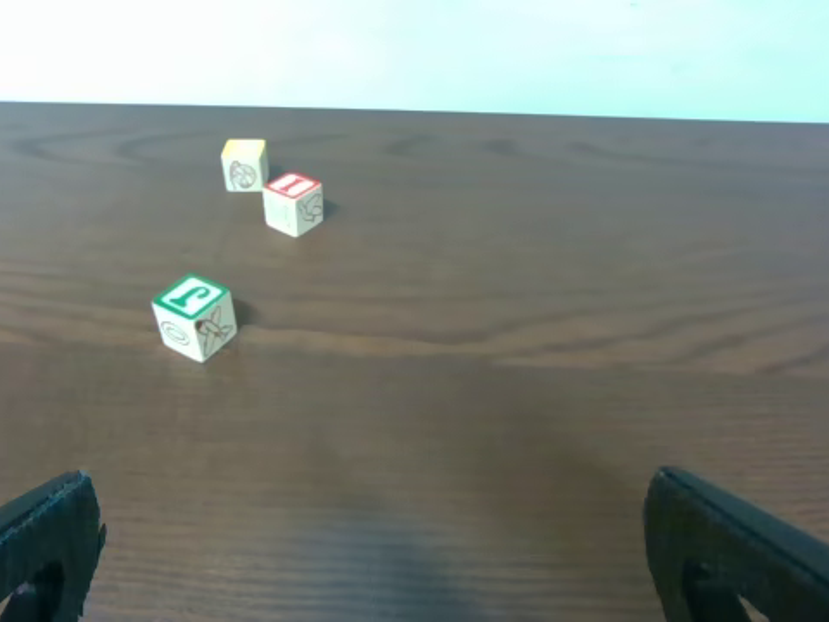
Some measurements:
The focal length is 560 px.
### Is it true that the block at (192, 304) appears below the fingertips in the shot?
no

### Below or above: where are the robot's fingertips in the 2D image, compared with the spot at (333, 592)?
above

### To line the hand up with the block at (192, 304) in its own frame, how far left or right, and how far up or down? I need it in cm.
8.8 cm left; 4.6 cm down

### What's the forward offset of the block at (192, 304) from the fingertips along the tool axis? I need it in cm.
18.8 cm

